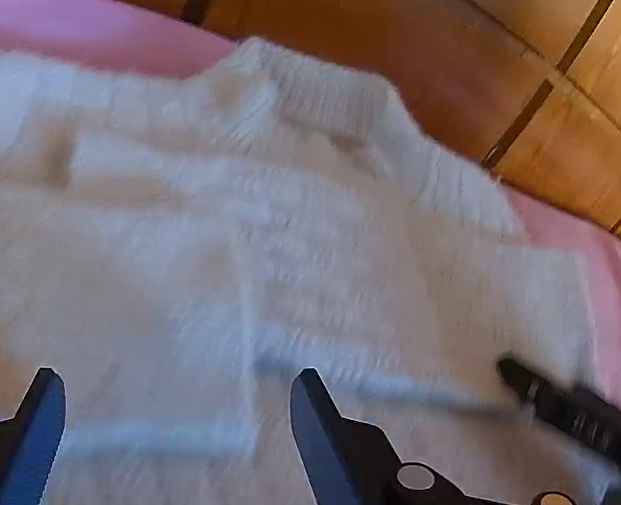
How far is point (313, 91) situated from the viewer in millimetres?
318

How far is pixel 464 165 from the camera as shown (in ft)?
1.18

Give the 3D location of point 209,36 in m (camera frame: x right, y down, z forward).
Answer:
(-0.068, -0.161, 0.348)

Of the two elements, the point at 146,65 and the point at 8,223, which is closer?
the point at 8,223

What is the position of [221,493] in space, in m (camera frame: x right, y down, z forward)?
(-0.025, 0.074, 0.143)

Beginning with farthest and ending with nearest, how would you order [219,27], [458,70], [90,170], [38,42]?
[458,70]
[219,27]
[38,42]
[90,170]

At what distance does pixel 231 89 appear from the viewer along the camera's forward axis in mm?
271

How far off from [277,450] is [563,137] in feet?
2.07

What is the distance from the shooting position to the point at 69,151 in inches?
7.32

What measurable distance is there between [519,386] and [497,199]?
165 mm

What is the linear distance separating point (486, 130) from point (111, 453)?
57.0 cm

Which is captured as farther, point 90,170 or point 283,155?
point 283,155

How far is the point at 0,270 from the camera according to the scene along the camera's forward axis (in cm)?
13.9

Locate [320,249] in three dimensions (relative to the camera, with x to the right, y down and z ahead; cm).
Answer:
(0.4, -0.1, 22.6)

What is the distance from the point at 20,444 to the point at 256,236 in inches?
5.61

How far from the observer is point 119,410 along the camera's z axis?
0.14 metres

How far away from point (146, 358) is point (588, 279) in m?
0.50

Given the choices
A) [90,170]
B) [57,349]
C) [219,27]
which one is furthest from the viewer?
[219,27]

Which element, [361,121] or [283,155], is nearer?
[283,155]

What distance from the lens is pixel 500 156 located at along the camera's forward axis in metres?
0.62

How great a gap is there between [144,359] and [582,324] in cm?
33.2

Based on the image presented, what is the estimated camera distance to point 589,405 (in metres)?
0.23

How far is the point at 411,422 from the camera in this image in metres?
0.21
